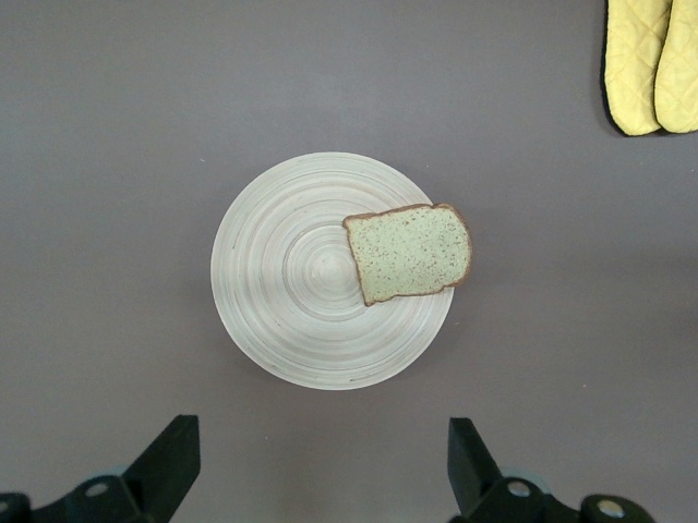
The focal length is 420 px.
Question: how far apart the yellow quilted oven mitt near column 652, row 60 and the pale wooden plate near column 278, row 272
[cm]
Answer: approx 51.8 cm

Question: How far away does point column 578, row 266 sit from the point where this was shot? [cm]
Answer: Looks like 55.9 cm.

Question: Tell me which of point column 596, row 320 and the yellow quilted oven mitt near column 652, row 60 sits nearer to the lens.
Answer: I'd say the yellow quilted oven mitt near column 652, row 60.

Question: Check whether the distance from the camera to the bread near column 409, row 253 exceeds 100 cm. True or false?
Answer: false

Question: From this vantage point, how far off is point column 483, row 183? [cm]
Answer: I'd estimate 53.6 cm.

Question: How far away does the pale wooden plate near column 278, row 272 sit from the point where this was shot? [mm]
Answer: I'd estimate 541 mm.

